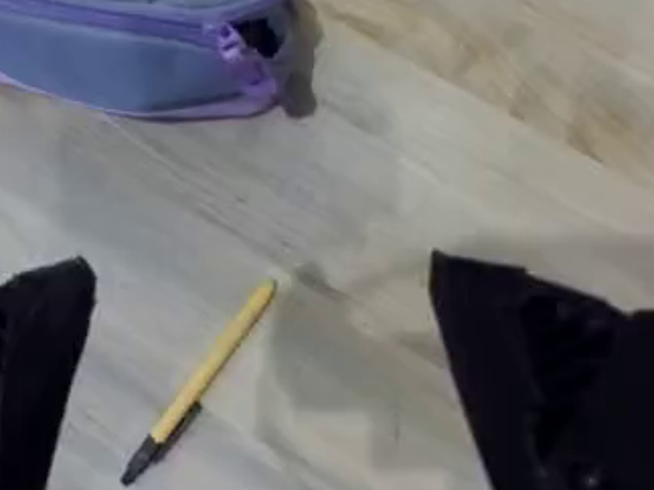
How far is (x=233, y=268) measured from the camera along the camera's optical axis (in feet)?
1.401

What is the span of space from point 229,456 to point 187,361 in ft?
0.196

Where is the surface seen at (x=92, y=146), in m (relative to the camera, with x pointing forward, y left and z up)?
(0.436, 0.142, 0.060)

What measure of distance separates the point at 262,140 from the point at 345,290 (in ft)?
0.322

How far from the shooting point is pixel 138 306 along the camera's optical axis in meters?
0.433

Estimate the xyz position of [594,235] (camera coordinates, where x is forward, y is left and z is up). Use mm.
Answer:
(406, -140, 5)

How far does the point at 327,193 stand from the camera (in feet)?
1.380

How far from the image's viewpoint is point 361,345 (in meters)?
0.419

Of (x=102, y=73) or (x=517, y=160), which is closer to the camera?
(x=102, y=73)

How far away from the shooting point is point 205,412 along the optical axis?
0.429 meters

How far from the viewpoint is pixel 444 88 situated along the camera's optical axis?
0.413 metres

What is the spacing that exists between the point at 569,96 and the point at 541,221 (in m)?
0.069

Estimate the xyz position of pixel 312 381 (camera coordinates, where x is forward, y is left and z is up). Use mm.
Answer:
(423, 9, -77)

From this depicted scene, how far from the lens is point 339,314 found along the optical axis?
421 mm

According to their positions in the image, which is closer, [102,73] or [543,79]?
[102,73]

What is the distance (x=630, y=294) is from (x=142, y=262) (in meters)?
0.269

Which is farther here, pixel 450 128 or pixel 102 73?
pixel 450 128

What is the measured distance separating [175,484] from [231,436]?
1.78 inches

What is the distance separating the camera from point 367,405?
0.419 meters

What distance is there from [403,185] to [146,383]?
0.189m

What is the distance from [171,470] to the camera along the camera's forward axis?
431mm
